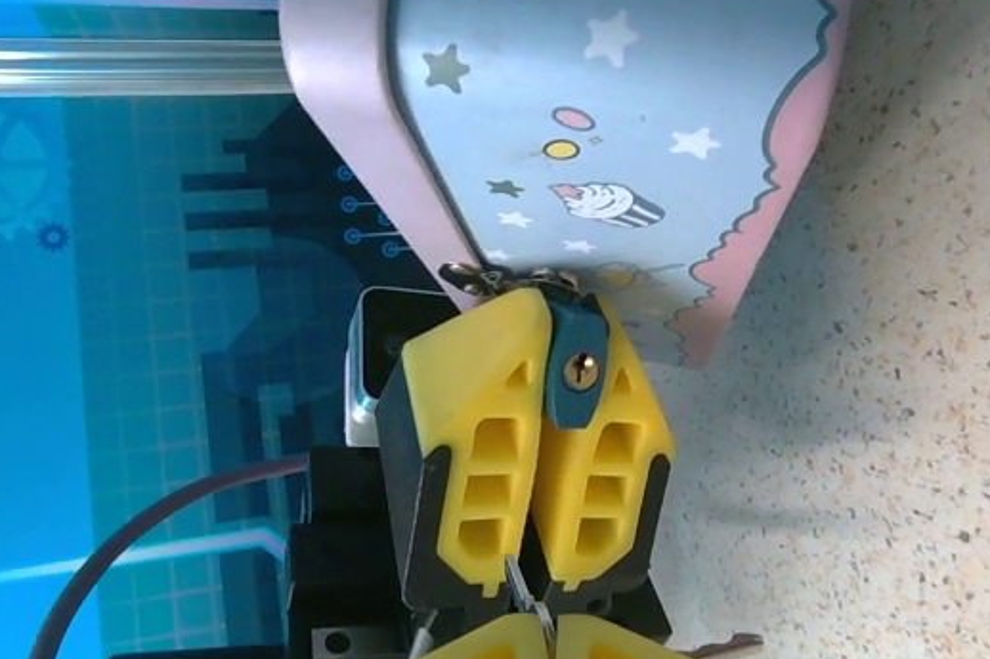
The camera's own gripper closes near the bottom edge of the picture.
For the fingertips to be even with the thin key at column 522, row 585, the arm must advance sixty-six millimetres.
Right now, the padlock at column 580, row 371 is seventy-two millimetres from the gripper tips.
